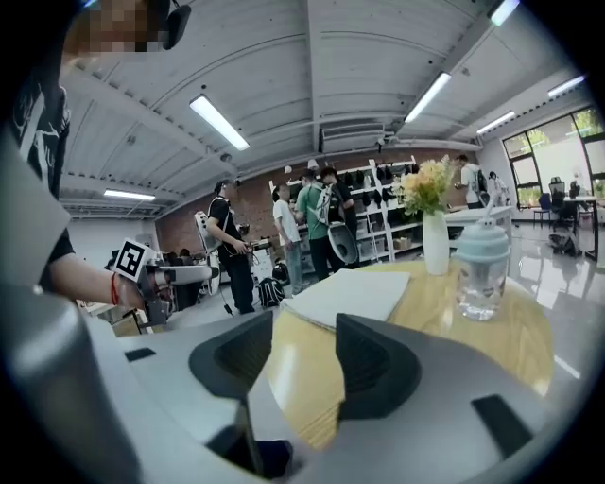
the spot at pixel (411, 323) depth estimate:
21.9 centimetres
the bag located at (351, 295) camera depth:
38.2 centimetres
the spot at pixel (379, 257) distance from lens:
271.3 centimetres
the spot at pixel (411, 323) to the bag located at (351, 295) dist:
18.2 centimetres
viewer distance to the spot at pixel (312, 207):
158.8 centimetres
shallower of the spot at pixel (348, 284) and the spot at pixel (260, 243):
The spot at pixel (348, 284)
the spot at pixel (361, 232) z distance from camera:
256.3 centimetres
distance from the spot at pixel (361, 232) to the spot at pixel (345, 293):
238.8 centimetres
